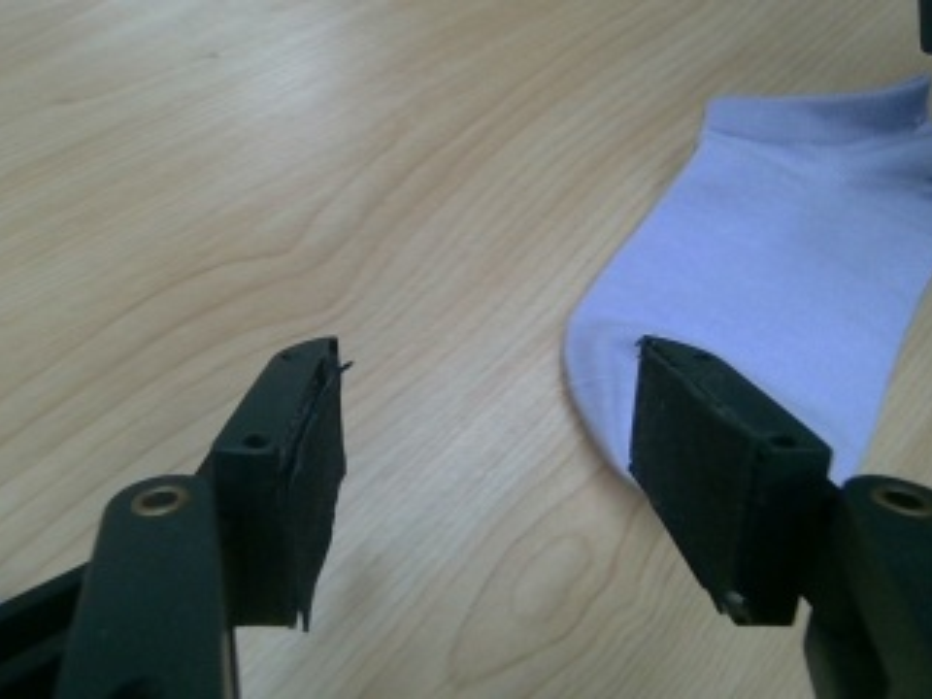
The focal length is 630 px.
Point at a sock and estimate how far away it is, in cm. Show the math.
Location: (770, 269)
Endpoints: (653, 213), (897, 342)
Span in the image = sqrt((897 - 653)**2 + (342 - 213)**2) = 276 px
Actual span ~ 8.0 cm
Depth = focal length * actual span / span in the image = 630 * 8.0 / 276 = 18.3 cm
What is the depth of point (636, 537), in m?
0.153
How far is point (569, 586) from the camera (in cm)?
14.7
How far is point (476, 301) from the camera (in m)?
0.187
